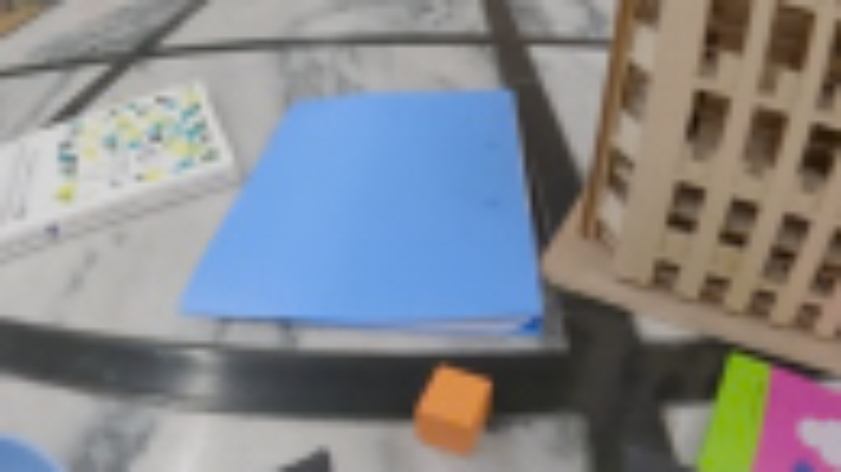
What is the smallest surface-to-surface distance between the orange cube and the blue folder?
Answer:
2 inches.
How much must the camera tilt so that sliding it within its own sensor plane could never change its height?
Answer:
52 degrees.
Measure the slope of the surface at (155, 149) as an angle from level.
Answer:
1 degree.
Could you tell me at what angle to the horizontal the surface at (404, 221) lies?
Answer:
3 degrees.
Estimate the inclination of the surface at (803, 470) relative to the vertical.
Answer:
89 degrees.
